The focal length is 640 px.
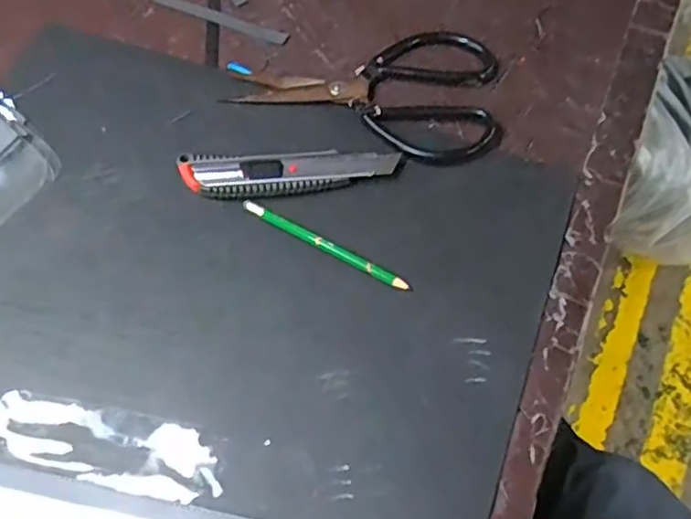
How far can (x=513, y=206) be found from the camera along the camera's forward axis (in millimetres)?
483

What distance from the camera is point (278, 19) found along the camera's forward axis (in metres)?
0.576

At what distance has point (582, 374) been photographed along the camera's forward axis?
121.3 centimetres

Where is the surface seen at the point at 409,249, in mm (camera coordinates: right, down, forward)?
(46, -7, 460)

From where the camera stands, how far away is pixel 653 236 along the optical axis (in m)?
1.183

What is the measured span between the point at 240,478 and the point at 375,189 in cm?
22.5

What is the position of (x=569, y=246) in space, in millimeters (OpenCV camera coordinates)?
(164, -10, 465)

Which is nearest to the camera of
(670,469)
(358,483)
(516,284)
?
(358,483)

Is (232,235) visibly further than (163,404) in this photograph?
Yes

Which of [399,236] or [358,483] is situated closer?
[358,483]

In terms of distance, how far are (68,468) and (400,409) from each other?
21.5 cm

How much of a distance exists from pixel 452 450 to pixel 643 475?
0.197 meters

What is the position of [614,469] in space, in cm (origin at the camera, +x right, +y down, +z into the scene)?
(21.1, 16.4, 49.9)

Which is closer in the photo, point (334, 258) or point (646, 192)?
point (334, 258)

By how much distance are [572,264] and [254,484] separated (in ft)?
0.877

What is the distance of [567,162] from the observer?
0.502 m

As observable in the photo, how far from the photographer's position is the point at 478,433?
1.342 ft

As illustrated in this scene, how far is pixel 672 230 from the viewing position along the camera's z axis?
116.6 cm

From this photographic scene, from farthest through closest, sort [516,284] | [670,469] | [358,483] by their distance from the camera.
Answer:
[670,469] → [516,284] → [358,483]

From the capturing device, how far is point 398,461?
1.321 feet

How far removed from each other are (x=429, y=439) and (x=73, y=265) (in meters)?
0.283

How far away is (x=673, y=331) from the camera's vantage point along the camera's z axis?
4.133 ft

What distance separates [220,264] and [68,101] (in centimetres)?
20.7
